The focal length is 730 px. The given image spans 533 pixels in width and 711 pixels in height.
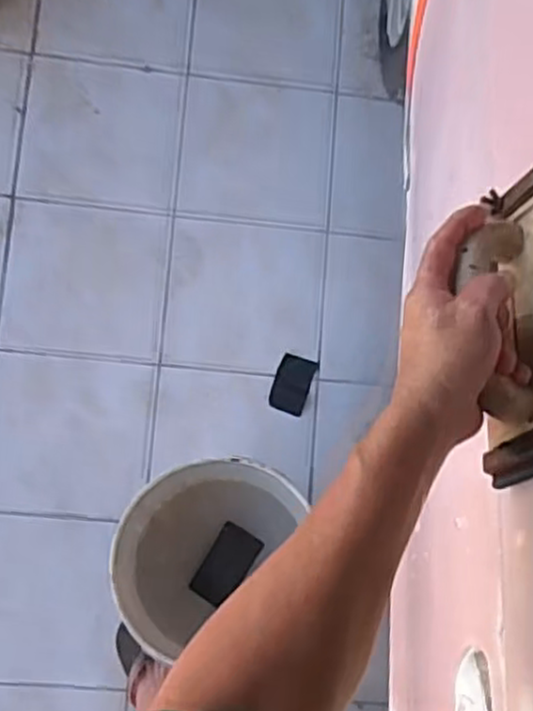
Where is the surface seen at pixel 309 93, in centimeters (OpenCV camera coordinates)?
(9.7, -51.3, 162.3)

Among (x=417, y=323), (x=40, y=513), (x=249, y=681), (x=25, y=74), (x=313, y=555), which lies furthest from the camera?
(x=25, y=74)

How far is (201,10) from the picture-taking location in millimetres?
1674

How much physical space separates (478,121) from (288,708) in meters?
0.568

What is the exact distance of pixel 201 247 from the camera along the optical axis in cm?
151.7

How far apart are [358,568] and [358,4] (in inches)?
61.16

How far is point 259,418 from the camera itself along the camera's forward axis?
1403mm

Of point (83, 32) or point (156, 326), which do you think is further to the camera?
point (83, 32)

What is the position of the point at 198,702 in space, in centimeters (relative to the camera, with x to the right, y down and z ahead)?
(-3.3, 16.5, 32.7)

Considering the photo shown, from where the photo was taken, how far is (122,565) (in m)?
1.049

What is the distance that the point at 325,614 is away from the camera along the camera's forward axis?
35.5 cm

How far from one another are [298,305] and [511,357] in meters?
1.017

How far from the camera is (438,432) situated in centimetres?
44.2

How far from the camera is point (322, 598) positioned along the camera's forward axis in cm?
36.0

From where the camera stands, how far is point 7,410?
140.6 centimetres

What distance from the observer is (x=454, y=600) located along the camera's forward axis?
619mm

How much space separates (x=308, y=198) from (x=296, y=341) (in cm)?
29.8

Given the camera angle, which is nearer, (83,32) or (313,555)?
(313,555)

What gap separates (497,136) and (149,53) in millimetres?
1136

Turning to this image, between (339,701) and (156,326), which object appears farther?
(156,326)

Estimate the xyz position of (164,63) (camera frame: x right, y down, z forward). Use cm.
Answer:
(-19.4, -56.1, 163.1)

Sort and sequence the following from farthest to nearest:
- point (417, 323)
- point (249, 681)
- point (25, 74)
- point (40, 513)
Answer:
1. point (25, 74)
2. point (40, 513)
3. point (417, 323)
4. point (249, 681)

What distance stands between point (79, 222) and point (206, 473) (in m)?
0.664
